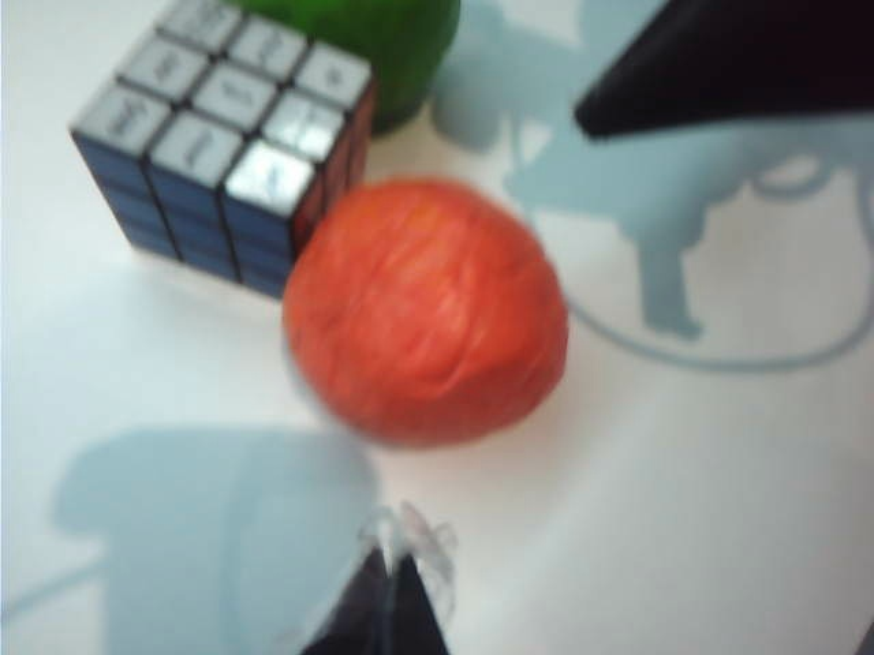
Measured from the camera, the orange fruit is fourteen centimetres away.
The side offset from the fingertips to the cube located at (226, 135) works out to five centimetres left.
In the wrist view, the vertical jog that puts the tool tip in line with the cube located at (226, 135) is five centimetres up.
